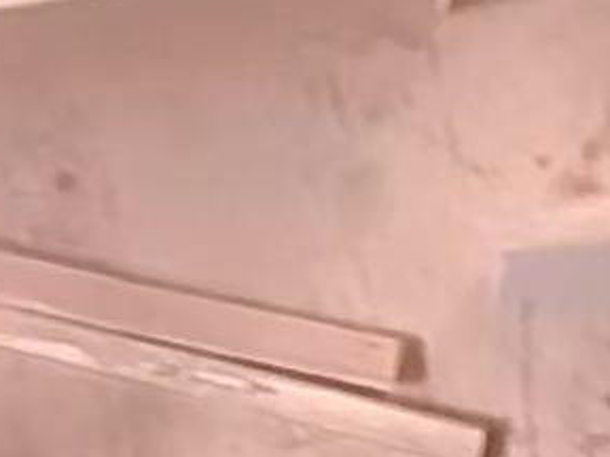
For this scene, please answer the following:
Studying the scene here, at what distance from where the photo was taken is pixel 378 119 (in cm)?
60.0

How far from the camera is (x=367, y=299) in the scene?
1.923 feet

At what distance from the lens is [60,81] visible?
611 mm

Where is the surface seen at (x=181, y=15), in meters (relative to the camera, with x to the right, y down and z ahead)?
(-0.050, -0.087, 0.608)

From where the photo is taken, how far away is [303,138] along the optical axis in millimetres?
602

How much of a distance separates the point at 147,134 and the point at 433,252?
12.7cm

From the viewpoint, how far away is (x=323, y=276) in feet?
1.937

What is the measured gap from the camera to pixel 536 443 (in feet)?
1.862

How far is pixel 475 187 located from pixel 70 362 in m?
0.177

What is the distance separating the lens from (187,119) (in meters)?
0.607

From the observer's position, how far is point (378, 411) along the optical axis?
570mm

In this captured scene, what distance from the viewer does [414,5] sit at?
0.600m

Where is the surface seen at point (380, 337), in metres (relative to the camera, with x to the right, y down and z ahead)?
(0.030, 0.044, 0.581)

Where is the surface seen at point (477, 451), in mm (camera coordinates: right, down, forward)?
(67, 87, 560)

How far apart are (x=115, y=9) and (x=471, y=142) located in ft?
0.512

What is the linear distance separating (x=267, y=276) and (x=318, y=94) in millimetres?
78

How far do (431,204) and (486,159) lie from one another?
2.9cm

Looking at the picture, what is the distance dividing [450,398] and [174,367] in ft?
0.363
